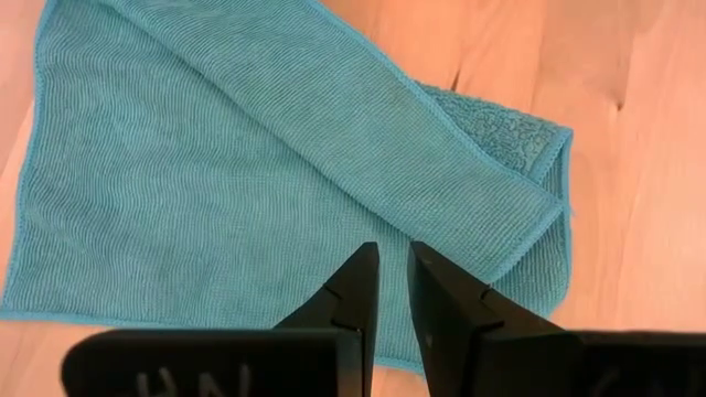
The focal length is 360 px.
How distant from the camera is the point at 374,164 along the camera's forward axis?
187 millimetres

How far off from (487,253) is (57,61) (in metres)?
0.267

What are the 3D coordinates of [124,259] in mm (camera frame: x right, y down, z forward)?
(-122, 31, 186)

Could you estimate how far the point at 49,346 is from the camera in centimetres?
17.9

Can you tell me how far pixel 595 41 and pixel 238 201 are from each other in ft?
0.706

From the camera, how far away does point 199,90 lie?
203 mm

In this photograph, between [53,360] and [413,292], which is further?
[53,360]

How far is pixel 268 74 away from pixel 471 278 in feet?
0.551

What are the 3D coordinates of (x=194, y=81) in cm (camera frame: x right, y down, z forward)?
(-9.3, -6.9, 20.4)

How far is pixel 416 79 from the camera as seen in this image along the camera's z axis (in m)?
0.196

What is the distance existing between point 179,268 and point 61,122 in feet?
0.373

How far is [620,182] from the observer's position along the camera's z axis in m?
0.182

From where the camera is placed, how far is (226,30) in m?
0.207

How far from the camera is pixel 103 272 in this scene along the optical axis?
0.185 m

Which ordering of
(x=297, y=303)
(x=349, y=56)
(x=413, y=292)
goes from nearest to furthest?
(x=413, y=292)
(x=297, y=303)
(x=349, y=56)

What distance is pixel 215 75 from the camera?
20.0 cm

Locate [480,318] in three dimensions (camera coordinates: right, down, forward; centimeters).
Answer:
(2.1, 2.0, 6.1)

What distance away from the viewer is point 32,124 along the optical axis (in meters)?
0.206

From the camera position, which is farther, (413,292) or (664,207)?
(664,207)

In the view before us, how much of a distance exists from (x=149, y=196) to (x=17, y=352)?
3.91 inches

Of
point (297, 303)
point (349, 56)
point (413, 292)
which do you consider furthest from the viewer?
point (349, 56)

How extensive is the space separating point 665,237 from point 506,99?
0.343ft
